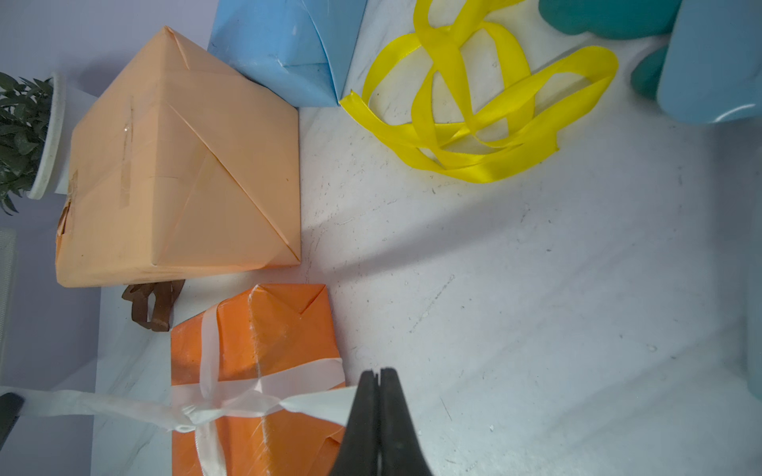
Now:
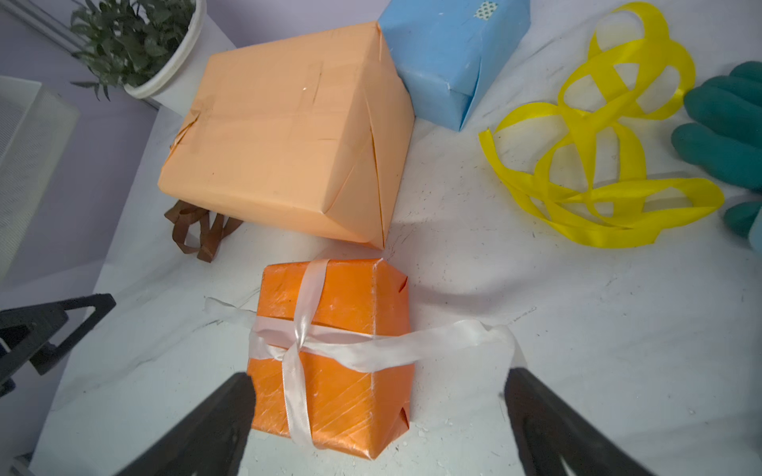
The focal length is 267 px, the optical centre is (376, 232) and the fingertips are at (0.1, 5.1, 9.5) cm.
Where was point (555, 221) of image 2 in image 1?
[448, 167]
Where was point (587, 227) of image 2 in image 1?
[481, 161]
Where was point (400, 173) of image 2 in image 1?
[295, 174]
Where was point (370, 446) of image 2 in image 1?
out of view
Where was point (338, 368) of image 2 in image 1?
[246, 421]
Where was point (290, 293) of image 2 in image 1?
[192, 352]
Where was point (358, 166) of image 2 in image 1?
[199, 192]
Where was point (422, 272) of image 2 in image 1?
[339, 275]
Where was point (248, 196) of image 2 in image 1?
[106, 269]
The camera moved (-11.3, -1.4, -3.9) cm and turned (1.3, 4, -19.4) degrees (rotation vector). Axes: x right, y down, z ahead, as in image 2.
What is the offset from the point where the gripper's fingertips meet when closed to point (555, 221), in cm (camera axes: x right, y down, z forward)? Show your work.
Match in image 1: (448, 167)
Lens distortion: small
With the camera's turn undone = (448, 167) rotated by (-1.3, -4, 19.4) degrees = (444, 198)
Parallax in x = 444 - 555 = -111 px
Pixels from centre = 444 - 376 = 68 px
Depth = (focal length * move right - pixels from centre * move ahead) / parallax = (267 * (-11.3) - 68 * (-3.9)) / (-111) = (-3017.1 - (-265.2)) / (-111) = -2751.9 / (-111) = 24.8 cm
Right of the camera = (x - centre x) * depth / focal length = (555 - 376) * 24.8 / 267 = 16.6 cm
Down from the camera = (y - centre y) * depth / focal length = (221 - 232) * 24.8 / 267 = -1.0 cm
From the fingertips = (right, down, depth) - fingertips = (16.6, -1.0, 24.8) - (0.1, 5.1, 9.5) = (16.5, -6.1, 15.3) cm
Between the fingers? no
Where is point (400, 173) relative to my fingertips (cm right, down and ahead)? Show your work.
Match in image 1: (295, 174)
Lens distortion: small
With the camera's turn undone = (295, 174) rotated by (-1.3, -4, 19.4) degrees = (299, 152)
Parallax in x = 299 - 400 = -101 px
Pixels from centre = 299 - 376 = -77 px
Depth = (focal length * move right - pixels from centre * move ahead) / parallax = (267 * (-11.3) - (-77) * (-3.9)) / (-101) = (-3017.1 - 300.3) / (-101) = -3317.4 / (-101) = 32.8 cm
Right of the camera ≈ 3.0 cm
Down from the camera ≈ -6.9 cm
From the fingertips = (right, down, depth) - fingertips = (3.0, -6.9, 32.8) - (0.1, 5.1, 9.5) = (2.9, -12.0, 23.3) cm
Between the fingers? no
